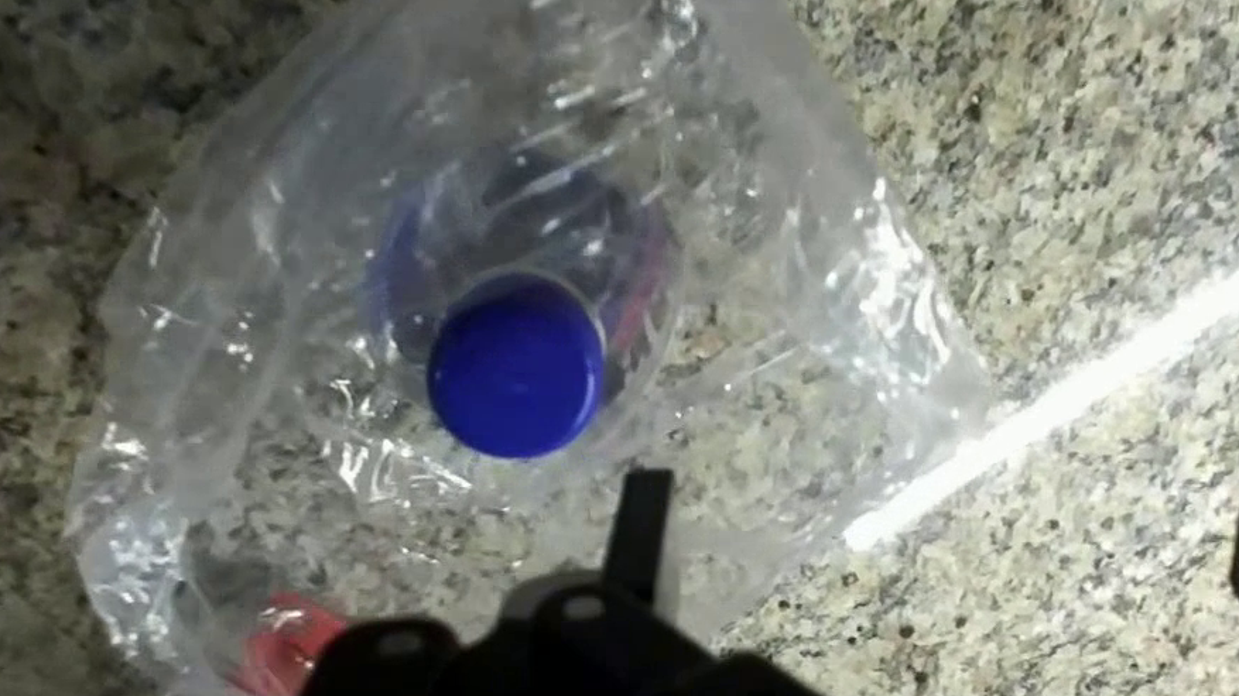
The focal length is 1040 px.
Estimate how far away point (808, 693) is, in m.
0.094
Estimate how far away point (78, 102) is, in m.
0.308
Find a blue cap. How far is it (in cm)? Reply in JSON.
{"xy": [516, 352], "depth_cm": 18.0}
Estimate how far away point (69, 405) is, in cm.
33.7
